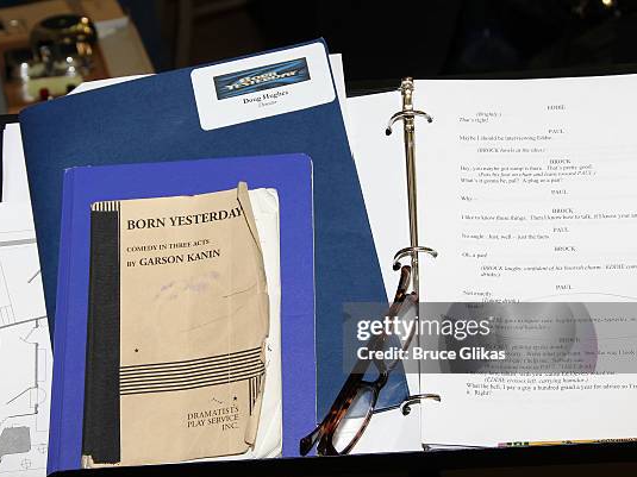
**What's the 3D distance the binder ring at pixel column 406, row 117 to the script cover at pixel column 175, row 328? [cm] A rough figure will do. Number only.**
24

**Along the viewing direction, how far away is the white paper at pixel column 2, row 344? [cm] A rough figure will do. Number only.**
108

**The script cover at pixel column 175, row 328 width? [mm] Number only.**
127

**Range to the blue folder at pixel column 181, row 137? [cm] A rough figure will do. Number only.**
109

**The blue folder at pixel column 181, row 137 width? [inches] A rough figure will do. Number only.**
11

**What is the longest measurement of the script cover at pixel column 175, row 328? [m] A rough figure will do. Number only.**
0.19

